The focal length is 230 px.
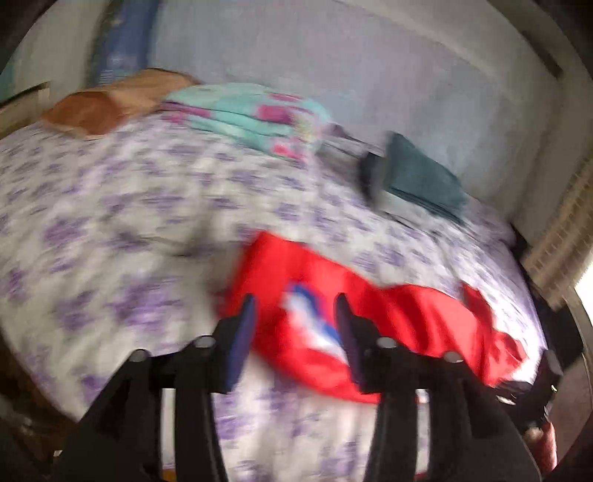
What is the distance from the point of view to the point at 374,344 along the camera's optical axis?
3.03 inches

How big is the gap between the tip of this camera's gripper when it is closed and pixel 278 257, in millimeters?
95

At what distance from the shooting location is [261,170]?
428 mm

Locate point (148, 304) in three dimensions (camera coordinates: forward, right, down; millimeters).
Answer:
(167, -130, 54)

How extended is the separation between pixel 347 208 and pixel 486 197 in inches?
33.20

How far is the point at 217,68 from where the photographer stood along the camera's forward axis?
2.271ft

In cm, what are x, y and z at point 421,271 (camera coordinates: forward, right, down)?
(38.8, 24.4, 5.4)

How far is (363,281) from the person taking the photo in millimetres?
259

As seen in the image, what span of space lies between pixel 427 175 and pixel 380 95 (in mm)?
449

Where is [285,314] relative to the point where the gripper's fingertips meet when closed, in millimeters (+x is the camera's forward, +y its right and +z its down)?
(51, -7, 24)

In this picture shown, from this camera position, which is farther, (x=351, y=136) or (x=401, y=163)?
(x=351, y=136)

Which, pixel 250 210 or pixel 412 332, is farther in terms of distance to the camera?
pixel 250 210

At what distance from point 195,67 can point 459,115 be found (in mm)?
1094

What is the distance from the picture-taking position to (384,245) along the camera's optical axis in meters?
0.41

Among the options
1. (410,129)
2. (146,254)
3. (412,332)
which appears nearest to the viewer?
(146,254)

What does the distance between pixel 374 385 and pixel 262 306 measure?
135mm

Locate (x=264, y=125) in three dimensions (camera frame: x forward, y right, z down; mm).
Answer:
(485, -71, -277)

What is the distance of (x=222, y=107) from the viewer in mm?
476

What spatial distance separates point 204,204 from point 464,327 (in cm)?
44.3

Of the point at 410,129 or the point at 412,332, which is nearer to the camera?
the point at 412,332

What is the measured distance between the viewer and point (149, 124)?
420mm

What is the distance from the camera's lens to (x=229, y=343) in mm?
77

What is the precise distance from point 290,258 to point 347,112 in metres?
0.79

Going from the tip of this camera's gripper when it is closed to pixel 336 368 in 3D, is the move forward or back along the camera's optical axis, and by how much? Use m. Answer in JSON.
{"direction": "forward", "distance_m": 0.039}

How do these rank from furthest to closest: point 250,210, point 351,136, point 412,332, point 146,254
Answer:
point 351,136 → point 250,210 → point 412,332 → point 146,254

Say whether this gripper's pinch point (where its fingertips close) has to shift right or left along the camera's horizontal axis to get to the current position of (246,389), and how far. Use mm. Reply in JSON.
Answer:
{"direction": "left", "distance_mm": 39}

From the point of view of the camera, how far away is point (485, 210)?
741 millimetres
